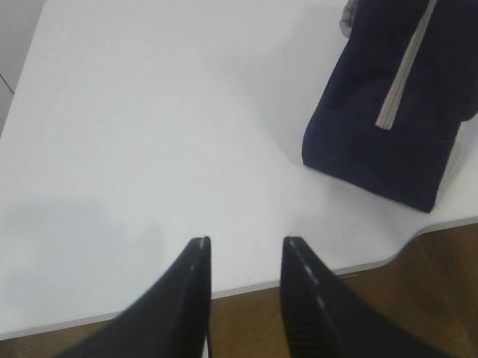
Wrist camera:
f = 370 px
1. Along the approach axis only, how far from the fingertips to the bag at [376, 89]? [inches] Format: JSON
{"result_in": 7.9}
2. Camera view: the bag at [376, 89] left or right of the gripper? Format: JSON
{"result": "right"}
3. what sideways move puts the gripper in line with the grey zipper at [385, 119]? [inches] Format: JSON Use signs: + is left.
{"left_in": -4.7}
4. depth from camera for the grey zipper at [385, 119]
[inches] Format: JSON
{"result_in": 12.1}
